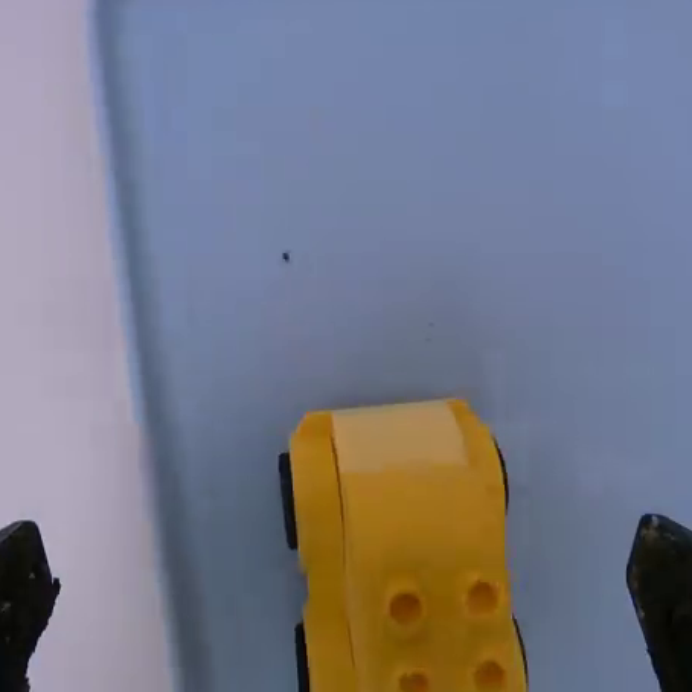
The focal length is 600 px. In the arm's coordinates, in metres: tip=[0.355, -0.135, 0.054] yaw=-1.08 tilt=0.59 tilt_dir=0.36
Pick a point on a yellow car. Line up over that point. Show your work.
Yellow car: at (416, 546)
Spot straight below the gripper: (325, 511)
Error right in the picture ≈ 0.019 m
Error up in the picture ≈ -0.005 m
Picture right, in the arm's axes = (cos(yaw), sin(yaw)) = (cos(-1.08), sin(-1.08)) = (0.471, -0.882)
Picture up, in the arm's axes = (-sin(yaw), cos(yaw)) = (0.882, 0.471)
Move = error right × picture right + error up × picture up = 0.019 × (0.471, -0.882) + (-0.005) × (0.882, 0.471) = (0.005, -0.019) m
New position = tip + move = (0.355, -0.135) + (0.005, -0.019) = (0.360, -0.154) m
Distance to move = √(0.005² + (-0.019)²) = 0.01965 m
Lined up already (within 0.02 m)? 0.01965 < 0.02, so yes
